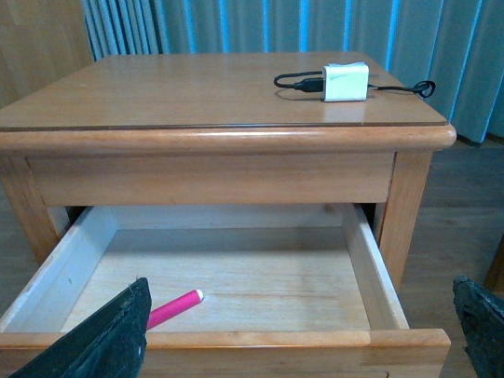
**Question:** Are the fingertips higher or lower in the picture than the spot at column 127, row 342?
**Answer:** Higher.

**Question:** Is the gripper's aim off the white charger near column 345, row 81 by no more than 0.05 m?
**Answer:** No.

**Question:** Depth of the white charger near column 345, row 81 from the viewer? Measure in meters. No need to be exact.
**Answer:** 0.40 m.

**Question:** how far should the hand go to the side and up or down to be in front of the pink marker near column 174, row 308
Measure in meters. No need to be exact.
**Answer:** Left: 0.11 m; down: 0.23 m.

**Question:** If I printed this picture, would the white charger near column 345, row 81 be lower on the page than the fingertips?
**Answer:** No.

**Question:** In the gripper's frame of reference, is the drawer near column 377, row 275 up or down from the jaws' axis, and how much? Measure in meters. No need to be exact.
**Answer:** Down: 0.17 m.

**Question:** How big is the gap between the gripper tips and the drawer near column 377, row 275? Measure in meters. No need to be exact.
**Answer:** 0.29 m.

